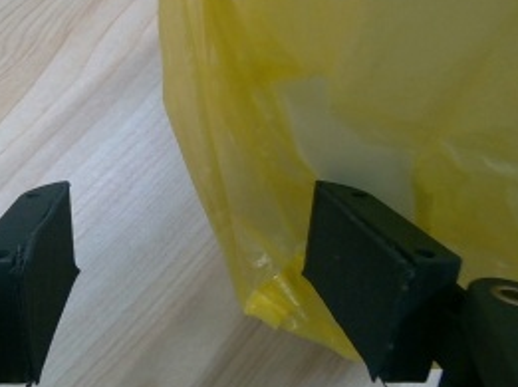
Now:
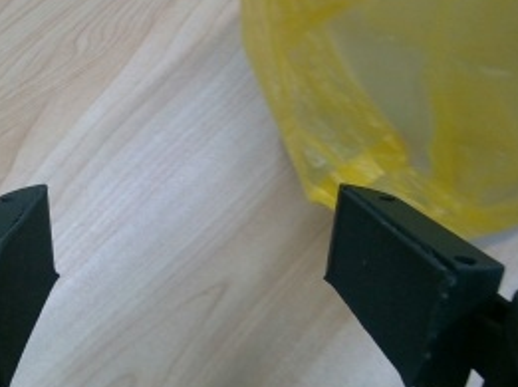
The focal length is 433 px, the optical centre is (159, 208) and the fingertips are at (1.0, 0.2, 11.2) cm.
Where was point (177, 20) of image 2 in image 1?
[97, 32]
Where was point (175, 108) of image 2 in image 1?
[91, 144]
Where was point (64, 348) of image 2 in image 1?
out of view
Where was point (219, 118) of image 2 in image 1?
[144, 158]
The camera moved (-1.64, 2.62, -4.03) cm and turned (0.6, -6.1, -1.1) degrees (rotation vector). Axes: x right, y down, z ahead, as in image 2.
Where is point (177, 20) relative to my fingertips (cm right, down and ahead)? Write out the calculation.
In image 1: (97, 32)
Lens distortion: small
Without the rotation = (97, 32) rotated by (-0.6, 6.1, 1.1) degrees = (147, 38)
Parallax in x = 147 − 177 = -30 px
Pixels from centre = 147 − 159 = -12 px
Depth = (focal length × move right − pixels from centre × move ahead) ÷ parallax = (433 × (-1.64) − (-12) × (-4.03)) ÷ (-30) = (-710.12 − 48.36) ÷ (-30) = -758.48 ÷ (-30) = 25.3 cm
Right of the camera = (x − centre x) × depth ÷ focal length = (177 − 159) × 25.3 ÷ 433 = 1.1 cm
Down from the camera = (y − centre y) × depth ÷ focal length = (20 − 208) × 25.3 ÷ 433 = -11.0 cm
From the fingertips = (right, down, depth) − fingertips = (1.1, -11.0, 25.3) − (1.0, 0.2, 11.2) = (0.1, -11.2, 14.1) cm
Is that point where the fingertips would close? no
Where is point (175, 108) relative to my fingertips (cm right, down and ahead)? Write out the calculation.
In image 1: (91, 144)
Lens distortion: small
Without the rotation = (91, 144) rotated by (-0.6, 6.1, 1.1) degrees = (139, 148)
Parallax in y = 148 − 108 = 40 px
Pixels from centre = 148 − 208 = -60 px
Depth = (focal length × move down − pixels from centre × move ahead) ÷ parallax = (433 × 2.62 − (-60) × (-4.03)) ÷ 40 = (1134.46 − 241.8) ÷ 40 = 892.66 ÷ 40 = 22.3 cm
Right of the camera = (x − centre x) × depth ÷ focal length = (175 − 159) × 22.3 ÷ 433 = 0.8 cm
Down from the camera = (y − centre y) × depth ÷ focal length = (108 − 208) × 22.3 ÷ 433 = -5.2 cm
From the fingertips = (right, down, depth) − fingertips = (0.8, -5.2, 22.3) − (1.0, 0.2, 11.2) = (-0.2, -5.4, 11.1) cm
Is that point where the fingertips would close? no
